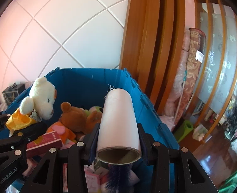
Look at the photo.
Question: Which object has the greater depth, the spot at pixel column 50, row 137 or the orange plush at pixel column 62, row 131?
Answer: The orange plush at pixel column 62, row 131

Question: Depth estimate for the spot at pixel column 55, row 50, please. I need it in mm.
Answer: 529 millimetres

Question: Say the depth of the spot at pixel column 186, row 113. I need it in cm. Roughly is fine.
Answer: 101 centimetres

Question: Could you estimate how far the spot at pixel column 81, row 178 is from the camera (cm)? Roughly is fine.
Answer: 4 centimetres

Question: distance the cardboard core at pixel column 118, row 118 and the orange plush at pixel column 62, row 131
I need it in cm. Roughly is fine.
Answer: 25 centimetres

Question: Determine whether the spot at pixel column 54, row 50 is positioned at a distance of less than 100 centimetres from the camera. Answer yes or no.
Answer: Yes

